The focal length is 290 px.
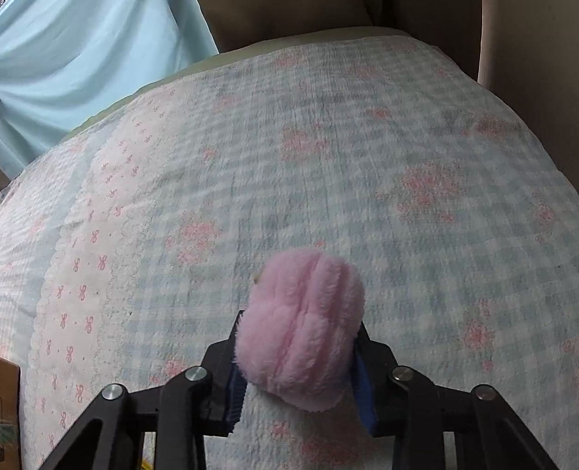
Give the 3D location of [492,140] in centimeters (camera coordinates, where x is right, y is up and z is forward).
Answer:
(16.8, 8.2, 18.3)

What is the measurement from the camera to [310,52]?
1.162 feet

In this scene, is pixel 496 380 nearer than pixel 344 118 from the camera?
Yes

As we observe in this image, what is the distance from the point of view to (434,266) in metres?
0.143

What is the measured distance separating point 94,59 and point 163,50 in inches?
9.64

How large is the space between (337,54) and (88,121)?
0.611 m

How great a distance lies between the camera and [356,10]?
1.370 ft

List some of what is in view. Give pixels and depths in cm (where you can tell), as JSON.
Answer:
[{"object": "quilt", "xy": [435, 209], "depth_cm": 16.3}, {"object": "light blue curtain", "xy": [78, 38]}]

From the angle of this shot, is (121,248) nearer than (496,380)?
No

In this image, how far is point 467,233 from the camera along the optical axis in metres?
0.148

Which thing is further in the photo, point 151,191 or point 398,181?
point 151,191

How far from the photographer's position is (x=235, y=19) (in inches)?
18.10

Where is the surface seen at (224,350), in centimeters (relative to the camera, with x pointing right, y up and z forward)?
(-2.3, -4.1, 9.4)

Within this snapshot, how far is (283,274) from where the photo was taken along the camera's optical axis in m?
0.099

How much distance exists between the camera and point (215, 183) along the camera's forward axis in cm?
23.6

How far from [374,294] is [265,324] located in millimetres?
77

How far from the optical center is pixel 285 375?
82 mm

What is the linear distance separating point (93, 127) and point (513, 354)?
700 mm
